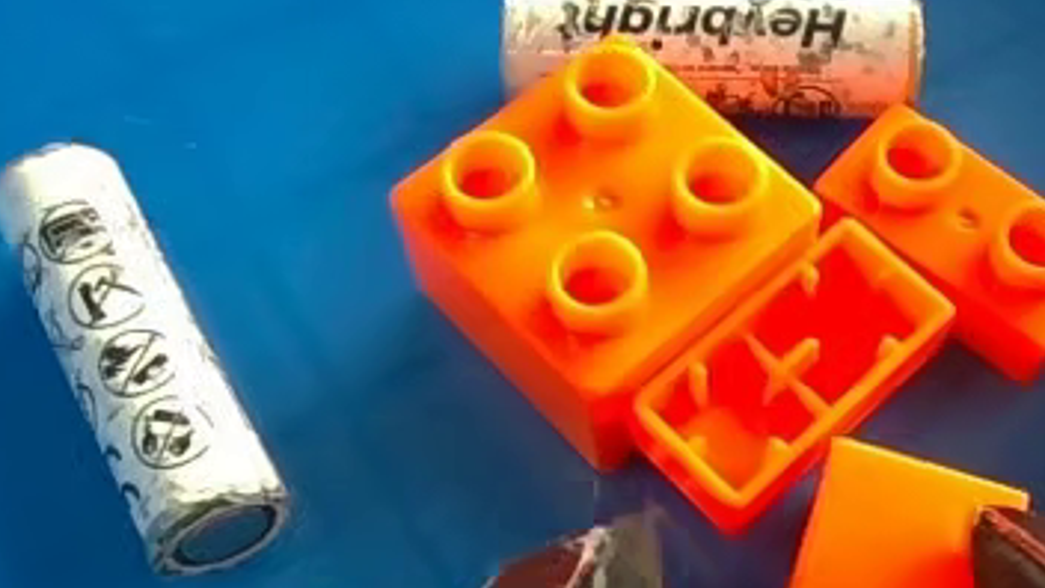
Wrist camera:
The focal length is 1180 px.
The orange brick near 586,227 is how far from the camera, in mm?
=> 113 mm.
How wide is the battery near 191,464 from the gripper's point of view, in mm?
=> 13 mm.
camera to the battery near 191,464 distance pls
Report lengths in mm.
=> 109 mm.
Actual length of the battery near 191,464, please. Report lengths in mm.
=> 49 mm.
Checking: how far is the orange brick near 586,227 from the battery near 191,464, in mm?
=> 43 mm.
